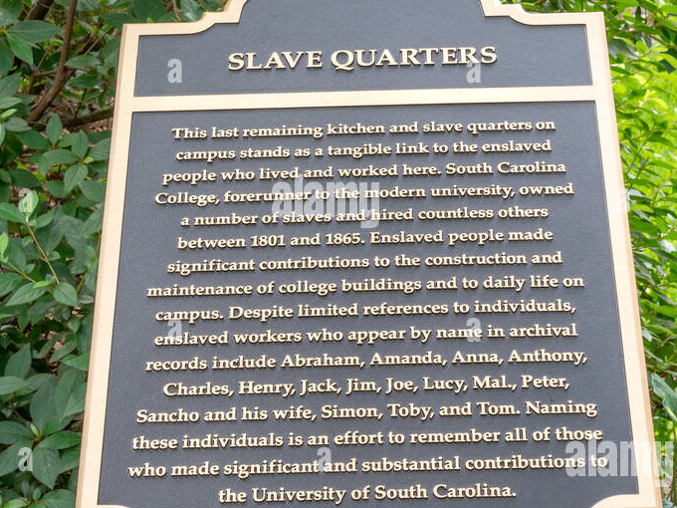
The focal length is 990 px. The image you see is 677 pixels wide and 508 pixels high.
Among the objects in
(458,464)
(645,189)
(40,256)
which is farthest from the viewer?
(645,189)

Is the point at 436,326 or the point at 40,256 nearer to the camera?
the point at 436,326

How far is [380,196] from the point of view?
2493 millimetres

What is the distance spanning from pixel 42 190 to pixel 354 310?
1.62m

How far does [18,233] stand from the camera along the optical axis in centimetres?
327

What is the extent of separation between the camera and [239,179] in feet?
8.23

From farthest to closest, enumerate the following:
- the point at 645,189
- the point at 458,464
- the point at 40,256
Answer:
the point at 645,189, the point at 40,256, the point at 458,464

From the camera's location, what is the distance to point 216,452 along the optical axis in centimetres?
223

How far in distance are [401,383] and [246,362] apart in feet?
1.20

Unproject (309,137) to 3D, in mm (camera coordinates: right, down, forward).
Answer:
(-76, -298, 2546)

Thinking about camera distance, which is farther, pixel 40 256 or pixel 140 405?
pixel 40 256

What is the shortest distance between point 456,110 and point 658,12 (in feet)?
4.92

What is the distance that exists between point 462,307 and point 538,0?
178cm

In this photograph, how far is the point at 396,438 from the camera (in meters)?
2.24

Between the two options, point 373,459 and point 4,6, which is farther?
point 4,6

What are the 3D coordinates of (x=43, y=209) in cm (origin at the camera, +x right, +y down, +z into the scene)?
(-105, -16, 352)

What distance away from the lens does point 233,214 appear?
248 centimetres

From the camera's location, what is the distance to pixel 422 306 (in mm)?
2371

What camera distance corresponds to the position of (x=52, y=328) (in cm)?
321

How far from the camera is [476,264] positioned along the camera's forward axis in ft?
7.95

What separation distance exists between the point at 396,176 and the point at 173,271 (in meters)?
0.61

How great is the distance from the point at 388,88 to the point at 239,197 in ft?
1.59

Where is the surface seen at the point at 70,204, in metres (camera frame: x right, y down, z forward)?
(-0.83, -0.15, 3.06)
